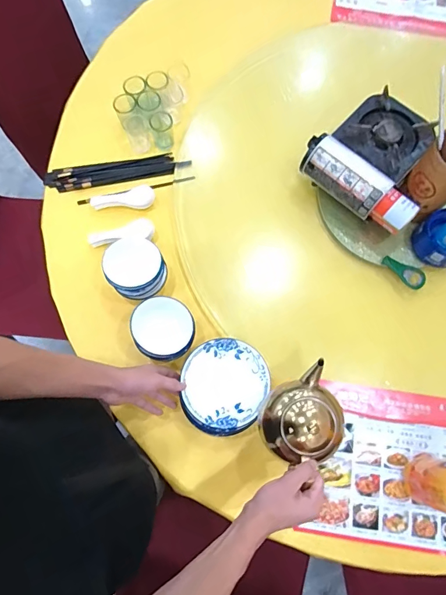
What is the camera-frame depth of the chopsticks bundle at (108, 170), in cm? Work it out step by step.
Edges: (43, 183), (191, 161)
Actual span parallel to the image plane ≈ 34.3 cm
Span in pixels = √((191 − 43)² + (183 − 161)²) = 150 px
Focal length ≈ 380 px
Depth = focal length × actual span ÷ span in pixels = 380 × 34.3 ÷ 150 = 86.9 cm
